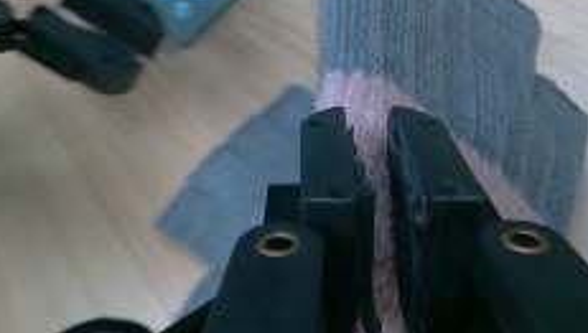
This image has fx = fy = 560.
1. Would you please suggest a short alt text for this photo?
Black gripper over grey and pink knitwear
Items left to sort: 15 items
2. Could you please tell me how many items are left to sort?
There are 15 items left to sort.
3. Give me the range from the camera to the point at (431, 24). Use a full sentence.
The point at (431, 24) has a depth from the camera of 5.6 inches.
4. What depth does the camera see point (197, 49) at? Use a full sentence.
The estimated depth of point (197, 49) from the camera is 12.2 inches.
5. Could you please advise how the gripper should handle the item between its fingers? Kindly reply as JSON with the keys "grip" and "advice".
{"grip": "gentle", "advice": "Close softly on the knitted fabric and lift slowly so it does not snag or stretch."}
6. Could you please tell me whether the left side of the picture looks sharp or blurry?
The left side of the picture looks blurry.
